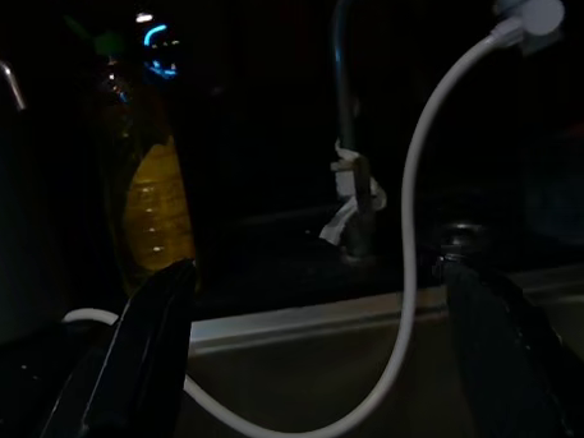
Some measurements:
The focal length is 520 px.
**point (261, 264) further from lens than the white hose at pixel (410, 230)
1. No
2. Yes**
2

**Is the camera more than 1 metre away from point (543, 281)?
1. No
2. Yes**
1

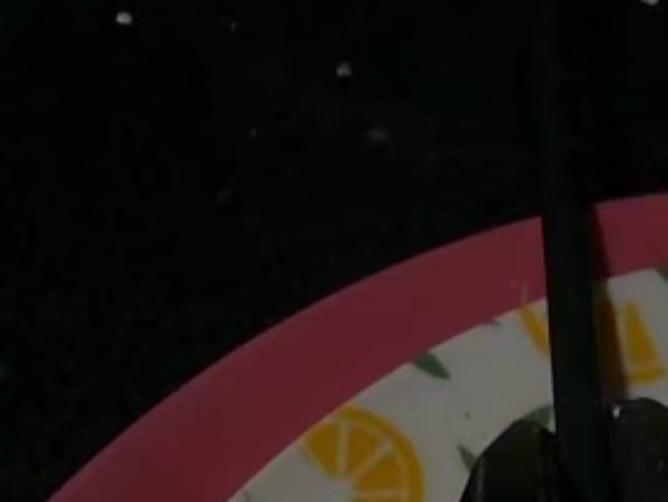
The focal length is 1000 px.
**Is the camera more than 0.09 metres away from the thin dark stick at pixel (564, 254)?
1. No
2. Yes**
2

